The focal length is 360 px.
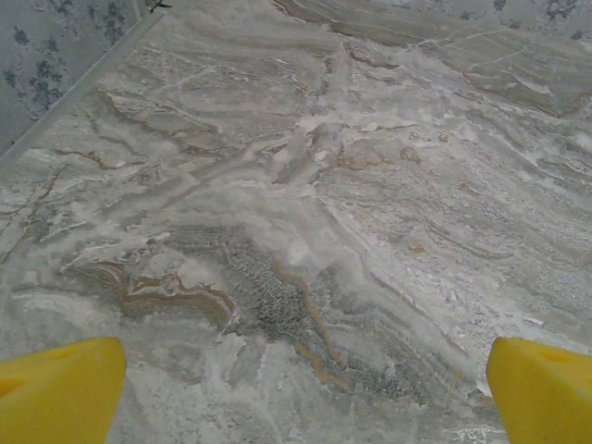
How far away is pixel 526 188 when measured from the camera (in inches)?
9.24

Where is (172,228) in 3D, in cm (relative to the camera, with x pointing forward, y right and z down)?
(19.8, -7.0, 0.3)

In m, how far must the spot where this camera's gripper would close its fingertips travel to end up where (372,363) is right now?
0.082

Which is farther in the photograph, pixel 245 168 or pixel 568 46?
pixel 568 46

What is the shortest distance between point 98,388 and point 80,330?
3.80 inches

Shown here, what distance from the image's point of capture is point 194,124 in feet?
0.814

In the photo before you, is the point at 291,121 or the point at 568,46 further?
the point at 568,46

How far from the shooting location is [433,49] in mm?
329

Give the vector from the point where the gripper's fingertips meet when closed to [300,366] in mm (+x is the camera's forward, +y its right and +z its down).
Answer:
(67, -1, 29)

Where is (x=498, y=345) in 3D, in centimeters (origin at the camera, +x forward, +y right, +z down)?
(8.9, 4.9, 3.0)

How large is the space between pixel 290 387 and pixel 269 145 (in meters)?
0.150

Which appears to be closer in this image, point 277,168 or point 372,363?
point 372,363

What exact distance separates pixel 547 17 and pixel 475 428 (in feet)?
1.317

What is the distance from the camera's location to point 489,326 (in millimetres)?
178

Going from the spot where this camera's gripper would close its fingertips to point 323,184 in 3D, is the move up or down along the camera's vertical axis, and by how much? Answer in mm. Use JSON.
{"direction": "up", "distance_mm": 58}

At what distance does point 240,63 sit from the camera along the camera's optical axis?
295mm

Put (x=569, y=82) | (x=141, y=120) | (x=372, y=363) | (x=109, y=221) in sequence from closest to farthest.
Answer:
1. (x=372, y=363)
2. (x=109, y=221)
3. (x=141, y=120)
4. (x=569, y=82)

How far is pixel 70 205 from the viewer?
202 mm

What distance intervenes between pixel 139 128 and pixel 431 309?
0.700 ft

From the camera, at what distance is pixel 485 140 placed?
0.853 ft

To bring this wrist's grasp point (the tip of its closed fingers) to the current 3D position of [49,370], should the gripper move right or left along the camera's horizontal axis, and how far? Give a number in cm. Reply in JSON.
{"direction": "left", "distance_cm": 5.1}

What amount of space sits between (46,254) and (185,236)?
69 millimetres

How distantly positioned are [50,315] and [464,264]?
0.209m

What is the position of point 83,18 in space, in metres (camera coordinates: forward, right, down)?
(0.330, -0.200, -0.188)

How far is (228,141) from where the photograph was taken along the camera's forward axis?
241 mm

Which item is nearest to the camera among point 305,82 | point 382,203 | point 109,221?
point 109,221

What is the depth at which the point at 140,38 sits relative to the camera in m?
0.310
